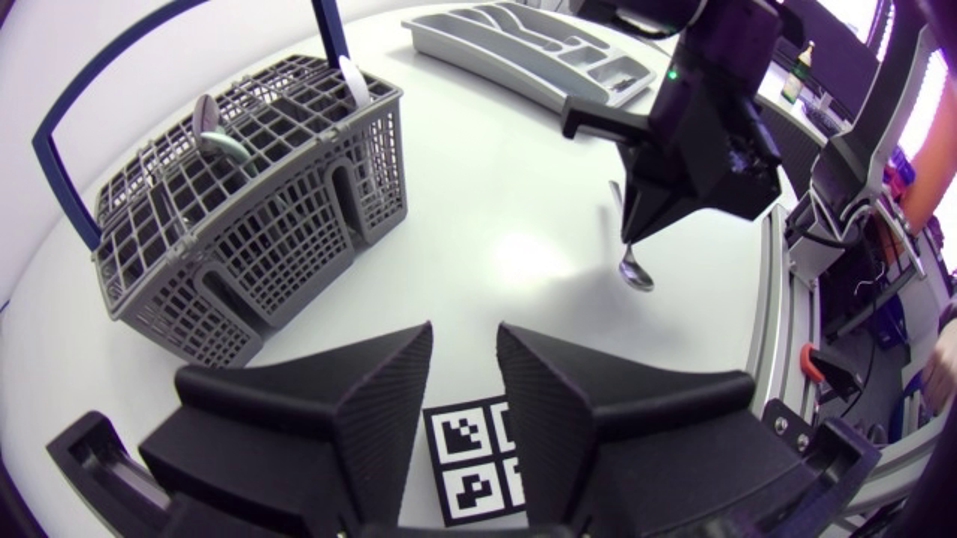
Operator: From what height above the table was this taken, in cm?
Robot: Approximately 22.3 centimetres
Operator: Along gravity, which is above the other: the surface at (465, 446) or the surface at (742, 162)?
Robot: The surface at (742, 162)
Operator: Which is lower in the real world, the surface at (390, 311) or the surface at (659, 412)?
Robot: The surface at (390, 311)
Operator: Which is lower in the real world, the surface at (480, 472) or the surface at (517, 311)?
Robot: The surface at (517, 311)
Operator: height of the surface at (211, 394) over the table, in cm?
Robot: Approximately 17.9 centimetres
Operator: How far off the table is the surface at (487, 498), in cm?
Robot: Approximately 6.0 centimetres
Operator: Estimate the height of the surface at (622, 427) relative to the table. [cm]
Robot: Approximately 17.9 centimetres
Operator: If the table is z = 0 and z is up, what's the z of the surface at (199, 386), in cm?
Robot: Approximately 17.9 centimetres
